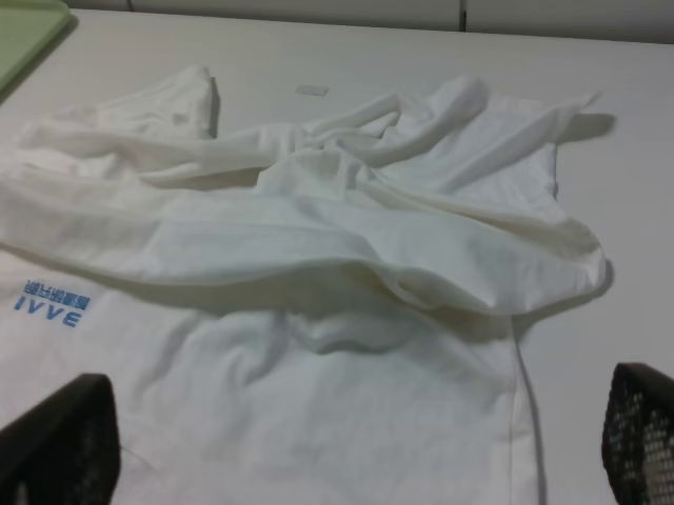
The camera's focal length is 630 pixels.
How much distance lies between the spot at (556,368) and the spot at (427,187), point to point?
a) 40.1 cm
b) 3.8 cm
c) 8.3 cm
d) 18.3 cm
d

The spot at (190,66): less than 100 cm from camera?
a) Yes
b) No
a

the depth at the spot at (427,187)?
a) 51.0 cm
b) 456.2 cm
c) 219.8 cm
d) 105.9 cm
a

